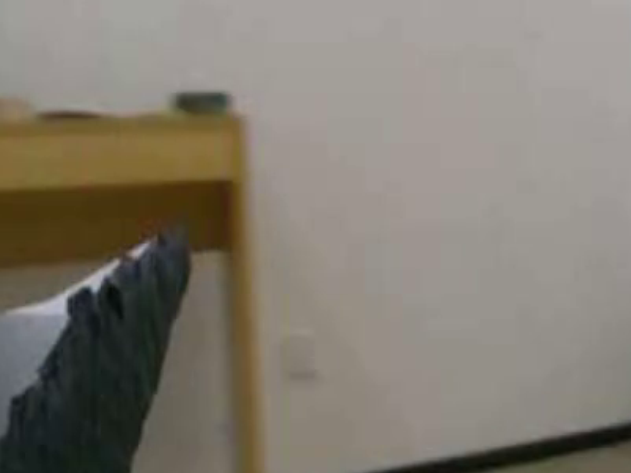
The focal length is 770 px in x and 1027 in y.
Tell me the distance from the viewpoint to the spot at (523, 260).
2361mm
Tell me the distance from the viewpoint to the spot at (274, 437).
2216mm
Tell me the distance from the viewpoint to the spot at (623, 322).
2415mm
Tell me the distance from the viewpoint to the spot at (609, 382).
2392mm
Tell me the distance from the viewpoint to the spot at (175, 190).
1972mm
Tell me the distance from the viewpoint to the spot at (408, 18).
2277mm
